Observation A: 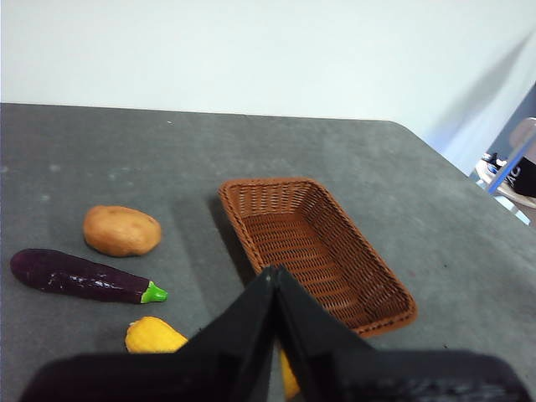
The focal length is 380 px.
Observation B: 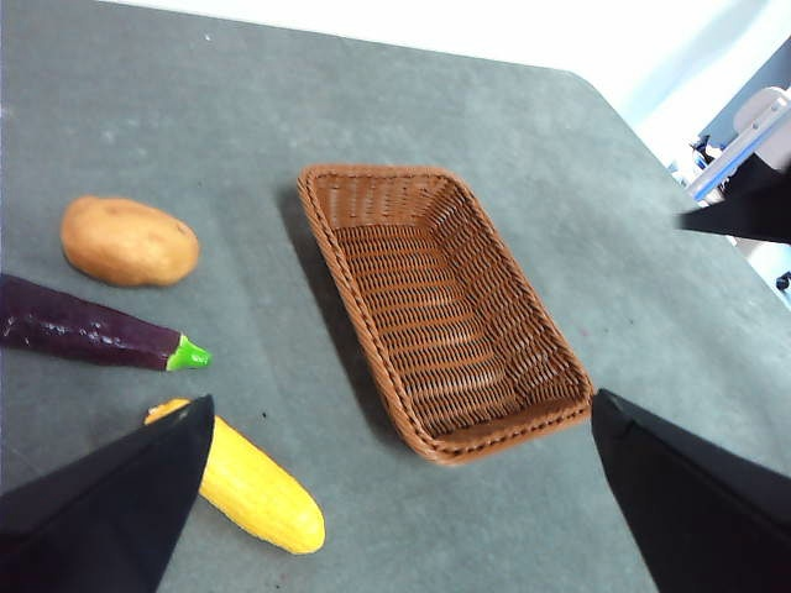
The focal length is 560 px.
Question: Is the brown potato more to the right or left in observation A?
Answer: Left

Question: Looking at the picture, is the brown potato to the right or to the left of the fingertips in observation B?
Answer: Left

